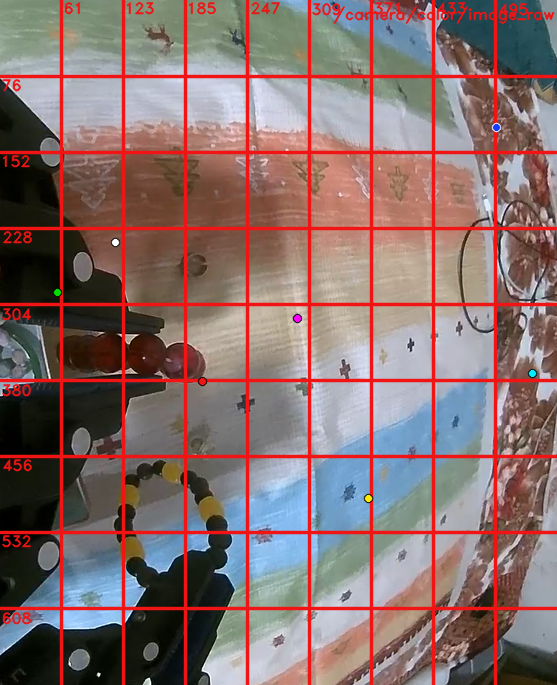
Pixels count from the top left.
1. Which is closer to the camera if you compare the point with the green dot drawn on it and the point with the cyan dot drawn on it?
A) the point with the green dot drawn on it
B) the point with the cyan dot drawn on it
A) the point with the green dot drawn on it
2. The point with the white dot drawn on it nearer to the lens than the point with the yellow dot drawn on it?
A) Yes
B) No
A) Yes
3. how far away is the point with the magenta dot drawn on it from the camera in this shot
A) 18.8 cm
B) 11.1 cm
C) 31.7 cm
C) 31.7 cm
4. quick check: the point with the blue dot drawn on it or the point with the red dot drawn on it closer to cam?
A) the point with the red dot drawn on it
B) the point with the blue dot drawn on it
A) the point with the red dot drawn on it
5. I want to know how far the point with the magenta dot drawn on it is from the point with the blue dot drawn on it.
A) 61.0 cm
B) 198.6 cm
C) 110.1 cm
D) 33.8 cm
A) 61.0 cm
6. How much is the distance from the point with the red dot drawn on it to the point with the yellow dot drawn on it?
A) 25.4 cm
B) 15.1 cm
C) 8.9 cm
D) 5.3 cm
A) 25.4 cm
